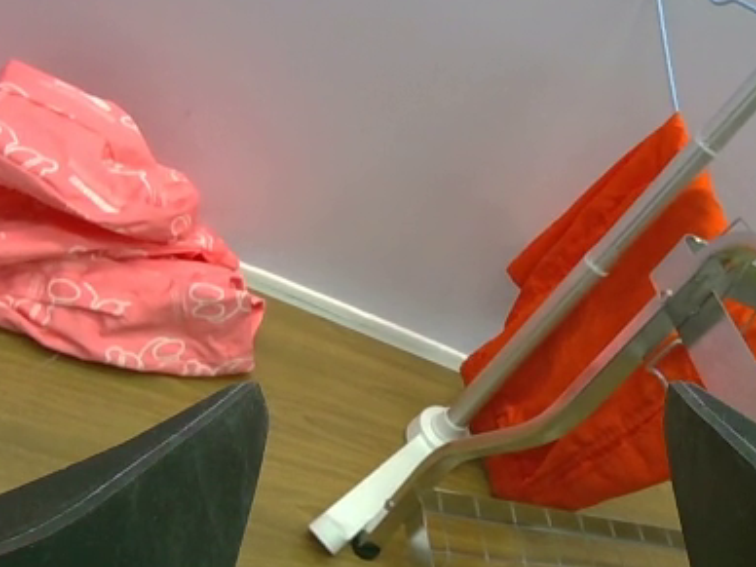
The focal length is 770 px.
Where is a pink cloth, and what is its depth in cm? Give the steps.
Location: (24, 211)
Edge pixels: (40, 341), (86, 94)
Size in pixels = √((86 - 40)² + (341 - 94)²) = 251 px
Physical size ≈ 19.3 cm
Depth = focal length · physical size / size in pixels = 770 · 19.3 / 251 = 59.2 cm
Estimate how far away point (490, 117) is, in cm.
70.4
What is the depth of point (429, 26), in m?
0.65
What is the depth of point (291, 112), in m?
0.69
